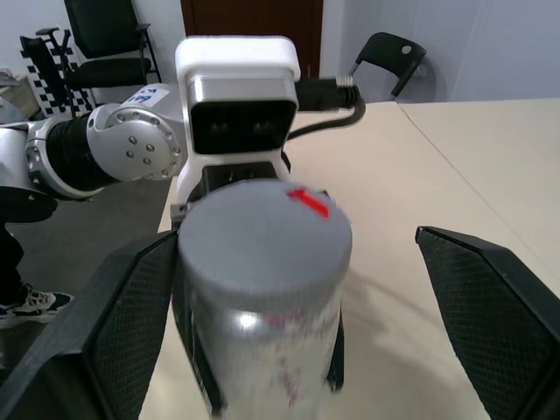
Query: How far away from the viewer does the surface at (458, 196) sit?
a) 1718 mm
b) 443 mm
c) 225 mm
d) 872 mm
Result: b)
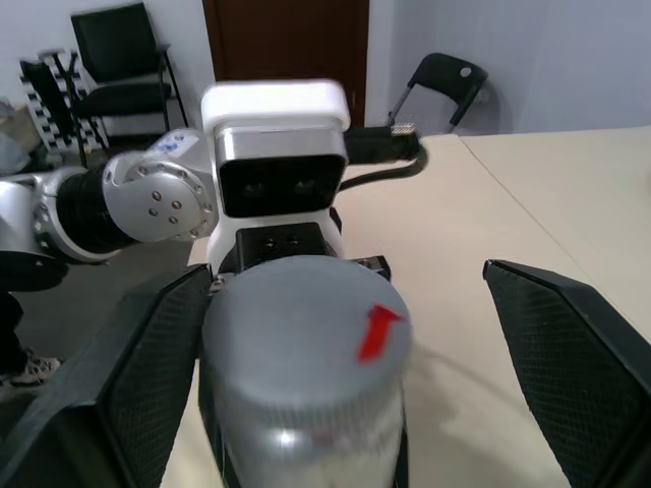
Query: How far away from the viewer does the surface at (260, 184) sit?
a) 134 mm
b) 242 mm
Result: a)
